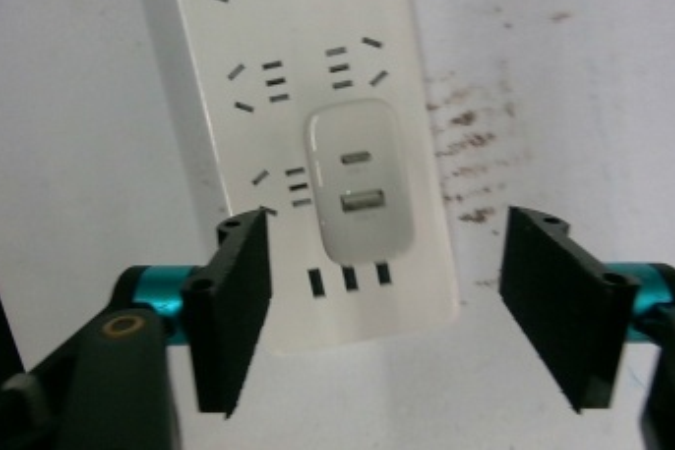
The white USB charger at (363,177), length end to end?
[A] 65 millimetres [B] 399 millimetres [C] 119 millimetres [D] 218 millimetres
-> [A]
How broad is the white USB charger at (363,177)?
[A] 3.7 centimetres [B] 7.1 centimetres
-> [A]
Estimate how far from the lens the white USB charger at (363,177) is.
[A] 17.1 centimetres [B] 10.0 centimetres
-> [A]
